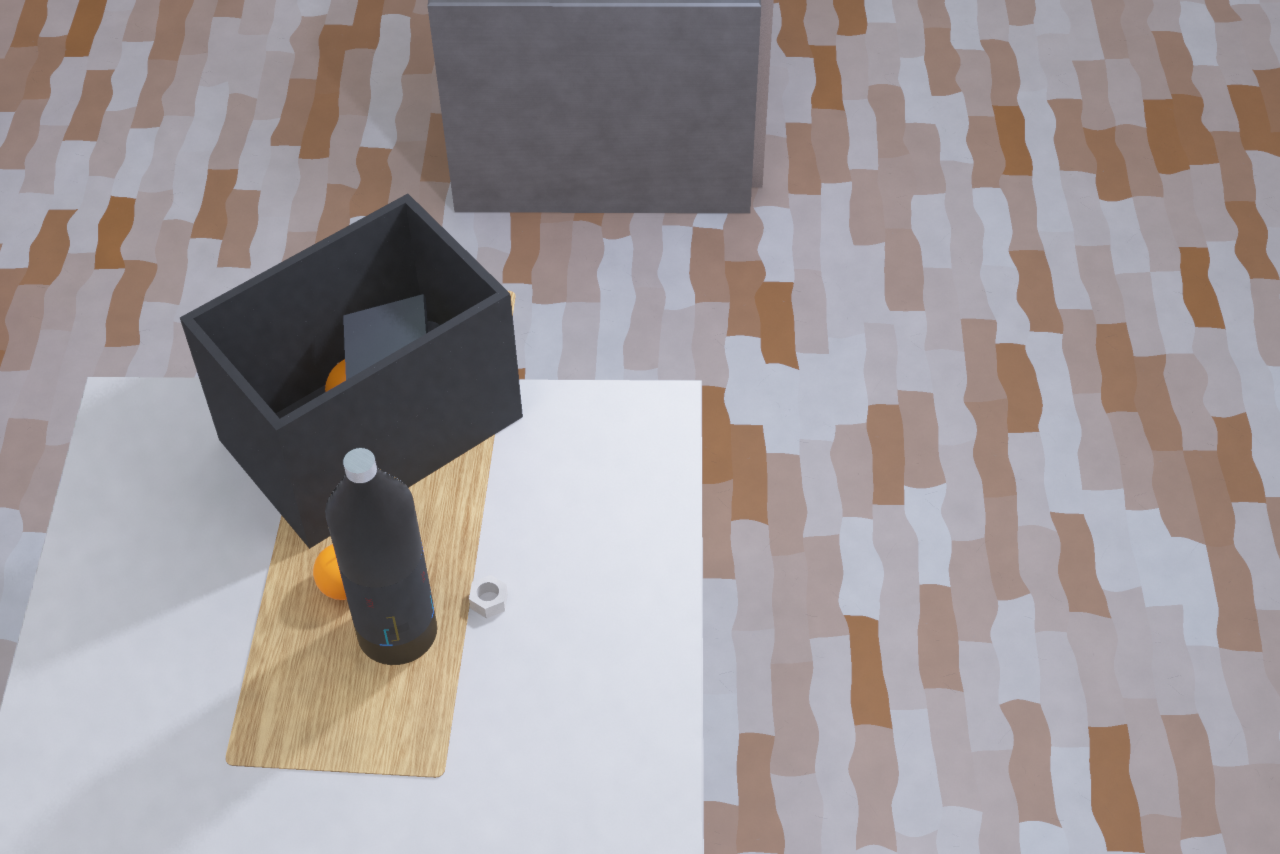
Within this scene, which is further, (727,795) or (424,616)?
(727,795)

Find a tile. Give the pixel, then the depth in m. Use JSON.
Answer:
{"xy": [382, 332], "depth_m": 2.064}

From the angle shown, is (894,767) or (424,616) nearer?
(424,616)

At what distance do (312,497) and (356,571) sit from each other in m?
0.202

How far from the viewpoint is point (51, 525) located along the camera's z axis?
6.788 ft

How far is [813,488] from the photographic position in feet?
9.776

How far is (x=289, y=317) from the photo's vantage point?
6.773 feet

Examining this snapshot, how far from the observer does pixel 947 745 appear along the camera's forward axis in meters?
2.689

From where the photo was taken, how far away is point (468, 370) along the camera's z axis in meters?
2.021

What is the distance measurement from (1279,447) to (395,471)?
5.442ft

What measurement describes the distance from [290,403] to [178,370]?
1061 millimetres

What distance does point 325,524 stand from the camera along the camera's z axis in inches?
79.98

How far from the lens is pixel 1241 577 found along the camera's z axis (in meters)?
2.864

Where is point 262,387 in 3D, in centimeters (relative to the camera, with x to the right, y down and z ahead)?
(-44.2, -4.6, 211.2)

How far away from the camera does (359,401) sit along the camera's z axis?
1.928 metres

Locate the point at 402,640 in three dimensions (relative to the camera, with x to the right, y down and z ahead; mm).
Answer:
(-252, 226, 1912)

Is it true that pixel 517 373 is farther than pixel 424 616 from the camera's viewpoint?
Yes

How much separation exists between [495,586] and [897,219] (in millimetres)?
1603
